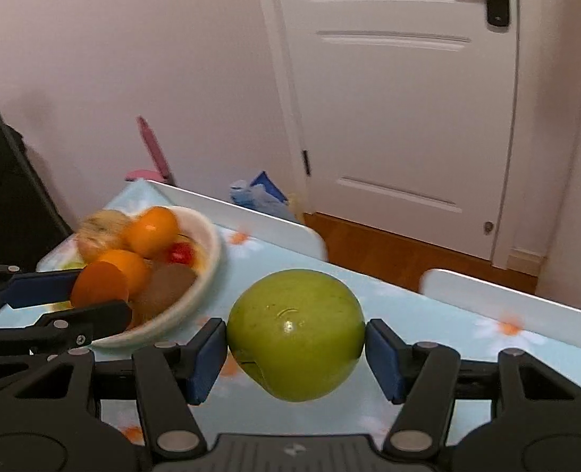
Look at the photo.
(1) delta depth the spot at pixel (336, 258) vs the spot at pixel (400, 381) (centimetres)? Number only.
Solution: 140.9
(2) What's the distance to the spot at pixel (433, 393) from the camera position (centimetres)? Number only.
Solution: 7.2
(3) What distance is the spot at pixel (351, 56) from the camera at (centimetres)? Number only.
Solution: 116.1
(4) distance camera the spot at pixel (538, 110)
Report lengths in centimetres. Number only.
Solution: 90.1
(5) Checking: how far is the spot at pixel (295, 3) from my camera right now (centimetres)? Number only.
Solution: 113.8
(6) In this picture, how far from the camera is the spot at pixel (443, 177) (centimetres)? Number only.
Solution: 124.0
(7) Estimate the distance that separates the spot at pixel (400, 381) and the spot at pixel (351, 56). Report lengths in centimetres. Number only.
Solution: 123.8
